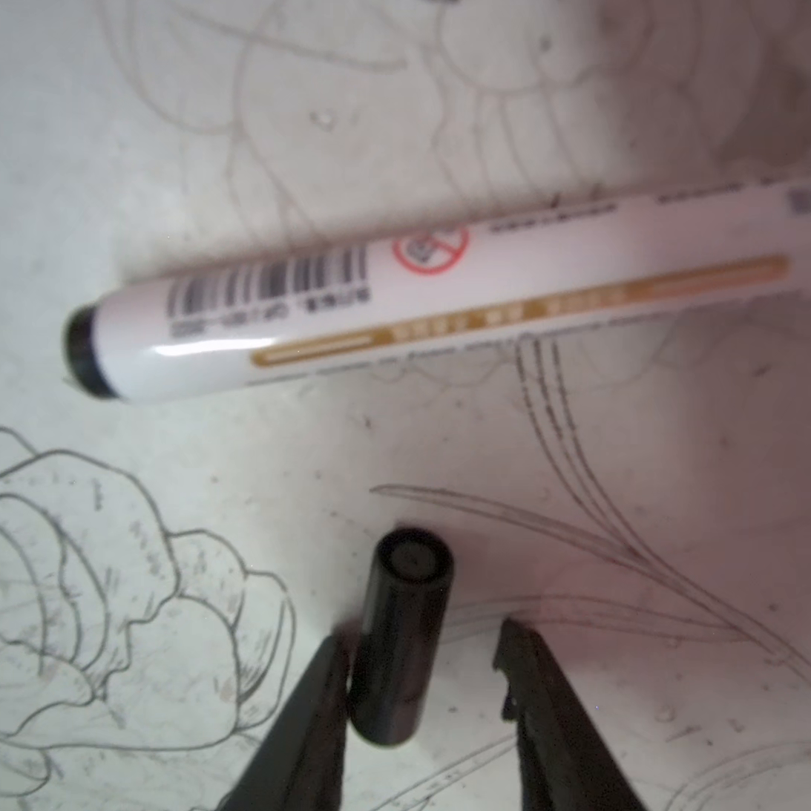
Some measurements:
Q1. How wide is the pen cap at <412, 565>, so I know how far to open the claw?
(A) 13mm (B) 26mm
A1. (A)

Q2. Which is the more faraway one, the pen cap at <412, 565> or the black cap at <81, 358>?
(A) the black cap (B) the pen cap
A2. (B)

